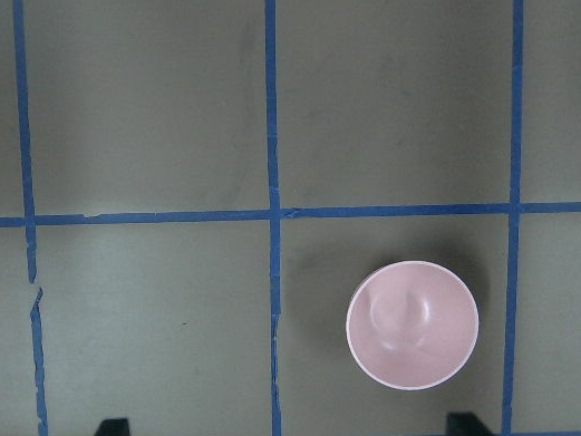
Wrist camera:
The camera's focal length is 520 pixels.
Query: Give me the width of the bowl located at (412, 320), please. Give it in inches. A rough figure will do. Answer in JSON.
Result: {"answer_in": 5}
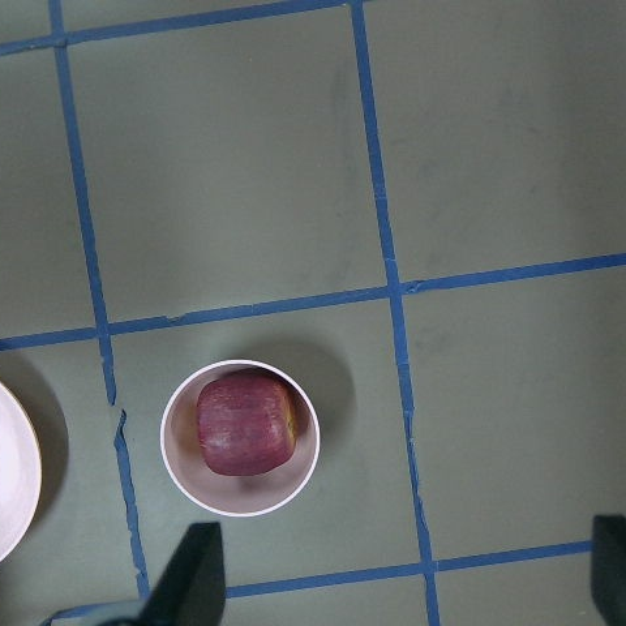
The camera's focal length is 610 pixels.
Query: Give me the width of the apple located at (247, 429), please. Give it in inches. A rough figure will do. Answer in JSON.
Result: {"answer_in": 3}
